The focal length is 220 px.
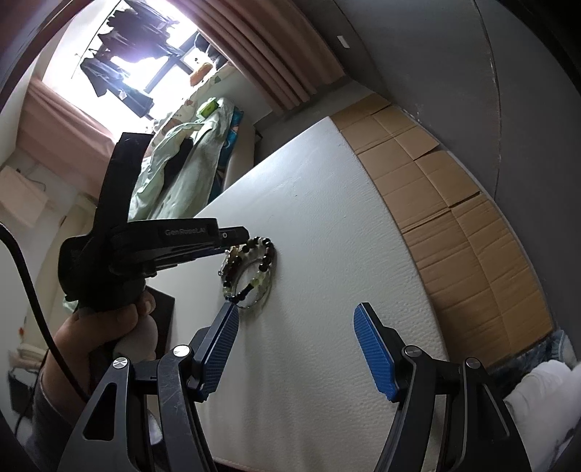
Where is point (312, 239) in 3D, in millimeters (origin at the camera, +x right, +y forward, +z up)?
(16, 181, 9)

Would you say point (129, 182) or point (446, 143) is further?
point (446, 143)

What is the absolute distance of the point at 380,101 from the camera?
0.94 meters

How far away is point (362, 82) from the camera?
1.10m

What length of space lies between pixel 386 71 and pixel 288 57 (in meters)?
0.78

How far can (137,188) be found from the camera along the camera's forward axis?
1079 millimetres

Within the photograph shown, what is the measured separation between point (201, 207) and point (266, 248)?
0.54 m

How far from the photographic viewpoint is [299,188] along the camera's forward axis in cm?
22.4

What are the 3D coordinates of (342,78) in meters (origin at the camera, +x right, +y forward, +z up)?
(0.369, 1.286, 1.284)

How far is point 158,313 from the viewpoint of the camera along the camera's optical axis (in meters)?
0.26

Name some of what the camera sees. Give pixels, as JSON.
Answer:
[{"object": "thin metal bangle", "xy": [254, 302]}, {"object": "bracelets", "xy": [261, 261]}]

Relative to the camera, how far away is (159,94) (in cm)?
183.8

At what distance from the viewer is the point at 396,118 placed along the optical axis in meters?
0.82

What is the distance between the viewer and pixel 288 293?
0.562 feet

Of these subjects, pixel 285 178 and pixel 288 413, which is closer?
pixel 288 413

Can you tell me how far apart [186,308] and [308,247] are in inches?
7.29

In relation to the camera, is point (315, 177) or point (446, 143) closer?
point (315, 177)

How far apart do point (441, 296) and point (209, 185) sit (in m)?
0.80
